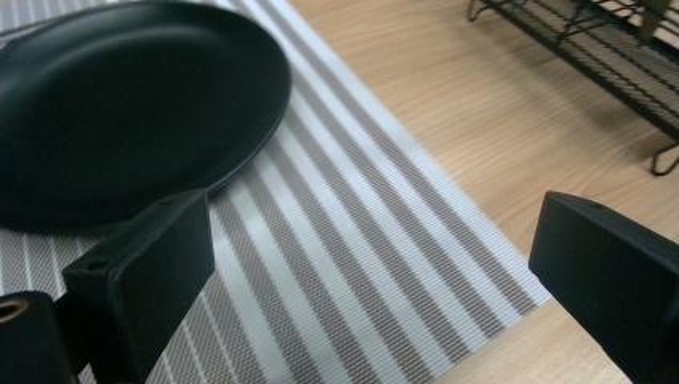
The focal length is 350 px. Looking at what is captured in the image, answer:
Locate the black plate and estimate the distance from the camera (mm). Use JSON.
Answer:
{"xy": [120, 112], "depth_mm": 238}

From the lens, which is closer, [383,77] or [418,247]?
[418,247]

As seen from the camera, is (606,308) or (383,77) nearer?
(606,308)

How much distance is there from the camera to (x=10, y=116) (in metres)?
0.228

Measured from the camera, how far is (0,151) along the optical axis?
0.700 feet

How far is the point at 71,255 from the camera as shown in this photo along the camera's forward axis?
0.191 meters

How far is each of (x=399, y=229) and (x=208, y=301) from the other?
111 millimetres

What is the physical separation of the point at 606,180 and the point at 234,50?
0.280m

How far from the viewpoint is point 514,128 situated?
0.249m

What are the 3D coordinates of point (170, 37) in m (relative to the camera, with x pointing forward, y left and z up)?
(0.276, 0.135, 0.124)

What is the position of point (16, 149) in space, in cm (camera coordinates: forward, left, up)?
(21.6, 20.2, 2.7)

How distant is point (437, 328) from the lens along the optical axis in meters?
0.173

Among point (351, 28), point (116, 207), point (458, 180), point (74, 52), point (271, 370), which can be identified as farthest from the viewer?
point (351, 28)

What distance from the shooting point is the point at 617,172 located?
0.752 feet

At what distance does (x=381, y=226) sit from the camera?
204 mm

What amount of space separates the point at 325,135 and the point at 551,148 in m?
0.157

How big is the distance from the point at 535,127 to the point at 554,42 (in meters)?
0.066

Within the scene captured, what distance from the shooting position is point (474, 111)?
25.8cm
